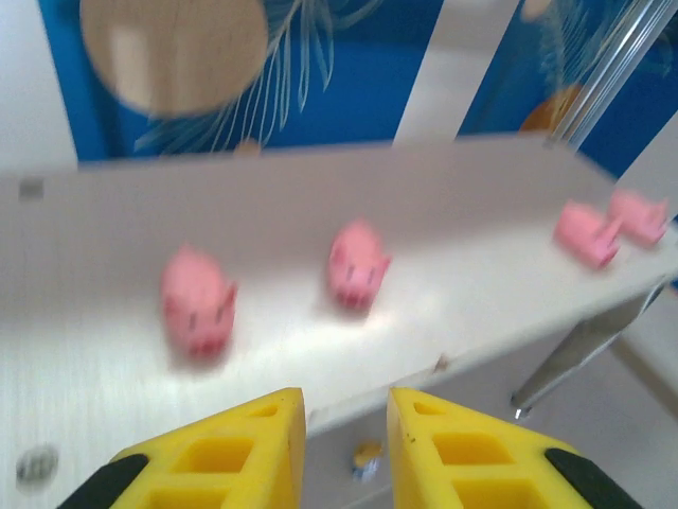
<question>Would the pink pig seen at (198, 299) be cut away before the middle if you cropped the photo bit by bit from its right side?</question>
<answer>no</answer>
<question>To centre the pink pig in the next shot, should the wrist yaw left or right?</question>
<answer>left</answer>
